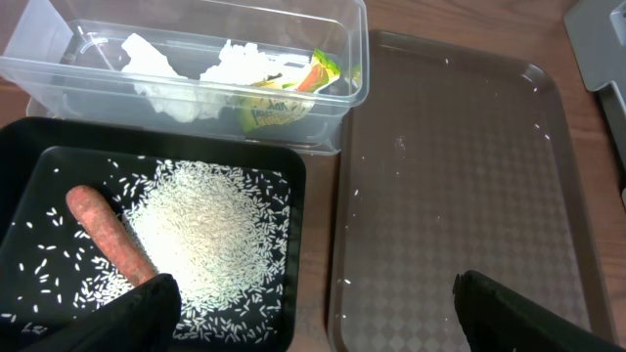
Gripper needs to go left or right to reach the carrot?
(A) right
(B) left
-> (B)
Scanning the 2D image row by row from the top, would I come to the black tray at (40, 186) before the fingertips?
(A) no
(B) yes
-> (B)
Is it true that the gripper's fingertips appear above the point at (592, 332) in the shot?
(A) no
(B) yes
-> (B)
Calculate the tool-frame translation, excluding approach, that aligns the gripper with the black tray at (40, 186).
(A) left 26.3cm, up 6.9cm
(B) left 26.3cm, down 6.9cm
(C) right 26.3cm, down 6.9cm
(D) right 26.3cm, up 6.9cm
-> (B)
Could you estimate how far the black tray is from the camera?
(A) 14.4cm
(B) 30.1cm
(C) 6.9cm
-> (B)
